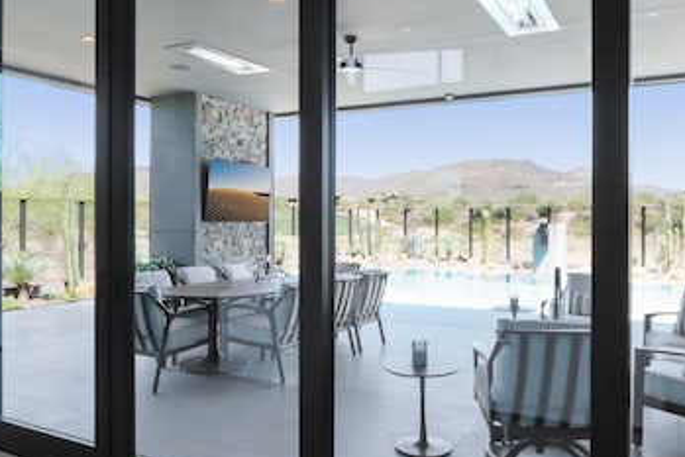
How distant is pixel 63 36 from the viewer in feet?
11.4

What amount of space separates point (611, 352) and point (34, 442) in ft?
10.2

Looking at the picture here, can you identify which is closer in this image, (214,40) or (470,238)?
(470,238)

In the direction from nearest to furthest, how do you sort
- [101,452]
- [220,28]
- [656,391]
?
[656,391], [101,452], [220,28]

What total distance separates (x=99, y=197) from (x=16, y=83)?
111cm

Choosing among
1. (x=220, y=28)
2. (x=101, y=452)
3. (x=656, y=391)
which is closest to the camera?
(x=656, y=391)

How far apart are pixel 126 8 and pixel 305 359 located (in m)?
2.03

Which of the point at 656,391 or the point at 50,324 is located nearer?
the point at 656,391

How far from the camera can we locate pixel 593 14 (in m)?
2.07

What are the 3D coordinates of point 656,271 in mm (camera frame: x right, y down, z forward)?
(1151, 155, 2208)

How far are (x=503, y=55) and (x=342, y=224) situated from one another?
4.18 feet

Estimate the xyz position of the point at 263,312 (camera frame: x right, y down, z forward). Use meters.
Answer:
(-0.40, 0.43, 3.11)

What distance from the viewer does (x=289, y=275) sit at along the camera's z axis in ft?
9.13

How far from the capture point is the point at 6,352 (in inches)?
148

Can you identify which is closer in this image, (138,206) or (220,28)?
(138,206)

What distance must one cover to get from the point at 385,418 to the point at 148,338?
1.39m

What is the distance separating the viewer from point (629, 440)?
2.11m

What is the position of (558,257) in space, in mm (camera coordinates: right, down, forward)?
(870, 115, 2427)

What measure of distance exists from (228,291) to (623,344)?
2100mm

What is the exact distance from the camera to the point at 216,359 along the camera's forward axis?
11.4 ft

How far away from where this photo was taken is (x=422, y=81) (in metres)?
3.36

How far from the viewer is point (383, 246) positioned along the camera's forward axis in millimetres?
2865

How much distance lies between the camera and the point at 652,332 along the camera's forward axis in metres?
2.38
